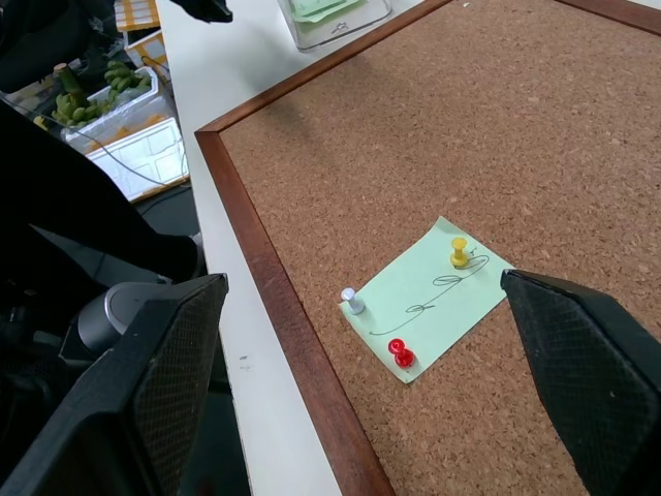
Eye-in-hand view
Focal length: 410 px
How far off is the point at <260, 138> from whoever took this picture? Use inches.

11.9 inches

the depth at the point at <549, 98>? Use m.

0.235 metres

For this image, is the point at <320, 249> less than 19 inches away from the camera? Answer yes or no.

yes

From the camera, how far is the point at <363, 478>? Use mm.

153 millimetres

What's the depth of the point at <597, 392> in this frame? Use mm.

68 millimetres

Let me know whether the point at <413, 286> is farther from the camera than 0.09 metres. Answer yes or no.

yes

